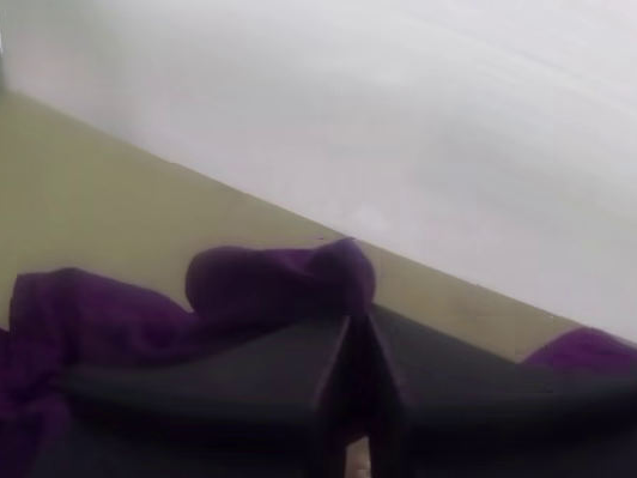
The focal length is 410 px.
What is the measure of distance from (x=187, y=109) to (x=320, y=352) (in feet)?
2.07

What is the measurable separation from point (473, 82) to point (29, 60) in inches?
38.60

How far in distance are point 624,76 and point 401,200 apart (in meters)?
0.33

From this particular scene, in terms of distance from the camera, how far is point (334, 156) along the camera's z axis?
55.4 cm

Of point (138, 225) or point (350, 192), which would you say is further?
point (350, 192)

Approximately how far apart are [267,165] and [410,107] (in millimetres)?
248

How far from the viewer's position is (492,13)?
1.134ft

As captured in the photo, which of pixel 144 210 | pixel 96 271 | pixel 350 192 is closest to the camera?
pixel 96 271

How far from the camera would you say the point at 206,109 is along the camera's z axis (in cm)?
59.8

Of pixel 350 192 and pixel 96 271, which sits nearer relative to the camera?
pixel 96 271

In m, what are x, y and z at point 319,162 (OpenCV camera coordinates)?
(0.000, -0.107, 0.571)

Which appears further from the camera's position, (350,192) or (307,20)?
(350,192)

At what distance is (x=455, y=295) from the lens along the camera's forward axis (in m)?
0.43

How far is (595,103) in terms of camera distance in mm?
352

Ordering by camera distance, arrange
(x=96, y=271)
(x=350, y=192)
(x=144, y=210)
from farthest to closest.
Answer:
1. (x=350, y=192)
2. (x=144, y=210)
3. (x=96, y=271)

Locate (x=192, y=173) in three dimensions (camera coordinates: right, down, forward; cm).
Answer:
(-16.7, -8.4, 51.9)

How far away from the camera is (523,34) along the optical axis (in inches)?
13.54

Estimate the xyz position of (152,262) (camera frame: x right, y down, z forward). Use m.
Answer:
(-0.181, 0.028, 0.423)

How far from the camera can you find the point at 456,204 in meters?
0.52

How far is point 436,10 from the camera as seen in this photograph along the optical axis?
0.37 meters

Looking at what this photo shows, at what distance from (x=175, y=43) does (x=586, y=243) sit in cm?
65.3

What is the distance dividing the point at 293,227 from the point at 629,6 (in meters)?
0.44

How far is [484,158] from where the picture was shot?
1.509ft
